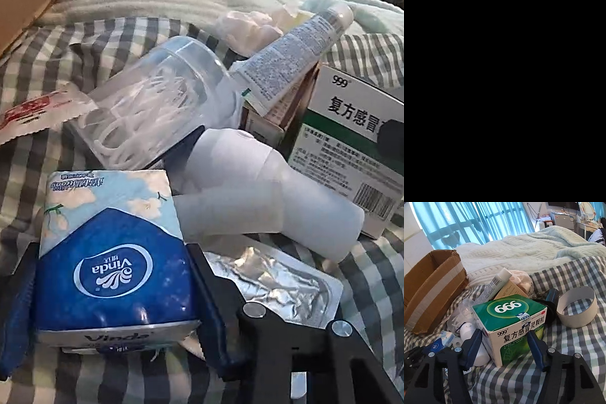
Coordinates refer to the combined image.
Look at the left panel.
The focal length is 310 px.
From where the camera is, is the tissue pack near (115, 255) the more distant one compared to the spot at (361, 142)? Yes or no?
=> no
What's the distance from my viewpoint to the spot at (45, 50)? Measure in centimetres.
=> 19.2 cm
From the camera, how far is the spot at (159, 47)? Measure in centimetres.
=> 17.0 cm
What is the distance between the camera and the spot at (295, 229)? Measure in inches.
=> 6.3 in
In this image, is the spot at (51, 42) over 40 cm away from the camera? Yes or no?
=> no
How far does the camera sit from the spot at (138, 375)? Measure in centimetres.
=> 10.8 cm
